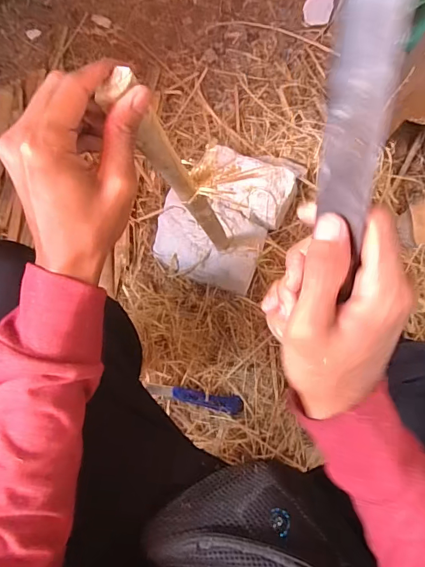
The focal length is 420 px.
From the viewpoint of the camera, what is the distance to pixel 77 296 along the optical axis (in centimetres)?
26.5

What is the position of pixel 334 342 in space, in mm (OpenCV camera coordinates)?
(63, 31, 219)

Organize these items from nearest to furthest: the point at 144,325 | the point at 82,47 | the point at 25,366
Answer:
the point at 25,366 → the point at 144,325 → the point at 82,47

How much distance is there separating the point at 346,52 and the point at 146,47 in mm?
953

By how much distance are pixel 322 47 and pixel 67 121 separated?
96.4cm

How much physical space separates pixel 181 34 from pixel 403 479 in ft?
3.476

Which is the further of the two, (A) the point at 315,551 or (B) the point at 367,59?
(A) the point at 315,551

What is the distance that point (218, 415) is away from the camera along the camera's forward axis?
2.453 feet

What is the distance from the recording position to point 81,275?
0.267m

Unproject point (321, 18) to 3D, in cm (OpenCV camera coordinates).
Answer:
(26.1, -63.3, 103.6)

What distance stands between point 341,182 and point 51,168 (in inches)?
6.14

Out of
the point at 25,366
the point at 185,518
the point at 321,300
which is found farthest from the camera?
the point at 185,518

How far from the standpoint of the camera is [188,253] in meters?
0.759

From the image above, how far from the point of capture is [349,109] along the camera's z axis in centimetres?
19.5

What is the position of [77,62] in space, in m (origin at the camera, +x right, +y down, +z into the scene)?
(-0.315, -0.512, 0.982)

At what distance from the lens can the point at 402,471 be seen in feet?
0.790

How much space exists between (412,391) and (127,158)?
0.393 metres

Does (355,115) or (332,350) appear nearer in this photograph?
(355,115)

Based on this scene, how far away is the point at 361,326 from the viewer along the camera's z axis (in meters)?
0.217

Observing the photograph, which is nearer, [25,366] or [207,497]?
[25,366]

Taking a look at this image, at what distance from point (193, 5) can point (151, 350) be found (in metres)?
0.850

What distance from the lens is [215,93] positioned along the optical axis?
962 millimetres

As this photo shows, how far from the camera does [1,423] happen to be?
0.267 m
